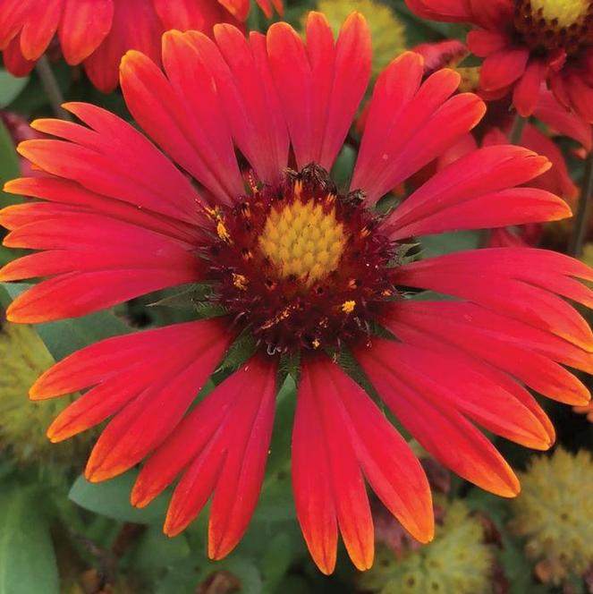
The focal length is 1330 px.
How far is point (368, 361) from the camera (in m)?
0.186
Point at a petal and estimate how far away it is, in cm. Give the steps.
Position in the image: (337, 470)
Endpoints: (309, 363), (357, 567)
Span in pixels = √((357 - 309)² + (567 - 363)²) = 210 px
True span ≈ 2.6 cm
Distance = focal length × true span / span in pixels = 1330 × 2.6 / 210 = 16.5 cm
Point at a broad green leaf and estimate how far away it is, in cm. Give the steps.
Position in the image: (117, 499)
Endpoints: (71, 488), (165, 512)
Span in pixels = √((165 - 71)² + (512 - 488)²) = 97 px
True span ≈ 1.4 cm
Distance = focal length × true span / span in pixels = 1330 × 1.4 / 97 = 19.2 cm
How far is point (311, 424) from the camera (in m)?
0.176
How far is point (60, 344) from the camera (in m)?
0.186
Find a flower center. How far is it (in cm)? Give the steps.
Position in the image: (300, 263)
Endpoints: (211, 231), (392, 297)
Span in pixels = √((392 - 211)² + (297 - 231)²) = 193 px
True span ≈ 2.8 cm
Distance = focal length × true span / span in pixels = 1330 × 2.8 / 193 = 19.3 cm
